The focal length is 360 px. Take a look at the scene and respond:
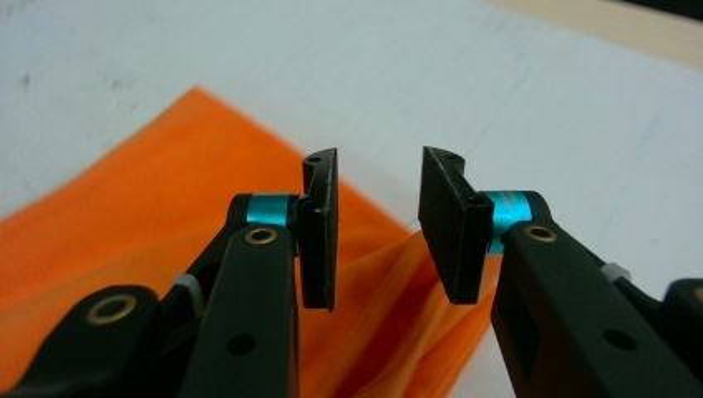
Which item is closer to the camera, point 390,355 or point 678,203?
point 390,355

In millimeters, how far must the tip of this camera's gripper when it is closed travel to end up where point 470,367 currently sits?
77

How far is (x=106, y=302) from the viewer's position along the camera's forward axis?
0.06 meters

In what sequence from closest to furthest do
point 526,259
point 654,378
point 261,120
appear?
point 654,378 < point 526,259 < point 261,120

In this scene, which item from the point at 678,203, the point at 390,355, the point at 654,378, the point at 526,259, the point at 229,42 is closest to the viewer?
the point at 654,378

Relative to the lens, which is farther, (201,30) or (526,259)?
(201,30)

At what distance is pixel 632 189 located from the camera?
17.7 centimetres

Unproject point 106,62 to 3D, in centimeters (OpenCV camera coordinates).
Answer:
(-18.7, -10.4, 27.3)

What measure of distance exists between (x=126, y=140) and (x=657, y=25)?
354 millimetres

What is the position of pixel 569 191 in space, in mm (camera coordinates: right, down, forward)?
(110, -3, 180)

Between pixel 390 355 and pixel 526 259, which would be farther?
pixel 390 355

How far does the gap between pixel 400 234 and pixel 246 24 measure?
21.8 cm

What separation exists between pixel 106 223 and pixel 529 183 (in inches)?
8.74

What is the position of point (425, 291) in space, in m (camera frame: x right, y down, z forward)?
(0.031, 0.039, 0.151)

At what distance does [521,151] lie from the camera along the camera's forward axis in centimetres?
19.6

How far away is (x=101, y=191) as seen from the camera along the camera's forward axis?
0.654ft

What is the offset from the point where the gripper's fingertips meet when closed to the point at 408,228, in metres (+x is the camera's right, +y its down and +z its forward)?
(0.019, 0.008, 0.063)

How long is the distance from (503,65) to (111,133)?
256mm

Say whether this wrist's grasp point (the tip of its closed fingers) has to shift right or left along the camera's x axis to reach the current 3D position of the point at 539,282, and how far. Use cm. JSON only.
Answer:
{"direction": "right", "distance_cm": 2.4}

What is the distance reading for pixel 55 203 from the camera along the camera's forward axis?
200mm

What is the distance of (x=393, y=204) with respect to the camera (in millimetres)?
184

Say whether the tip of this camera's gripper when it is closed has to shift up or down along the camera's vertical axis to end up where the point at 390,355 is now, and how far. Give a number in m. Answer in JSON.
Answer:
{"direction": "down", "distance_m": 0.053}

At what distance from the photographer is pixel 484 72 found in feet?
0.76

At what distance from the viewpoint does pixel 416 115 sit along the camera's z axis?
0.22m

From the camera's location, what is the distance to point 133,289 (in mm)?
60

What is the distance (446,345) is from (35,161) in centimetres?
26.2

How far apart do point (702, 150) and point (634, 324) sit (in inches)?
7.81
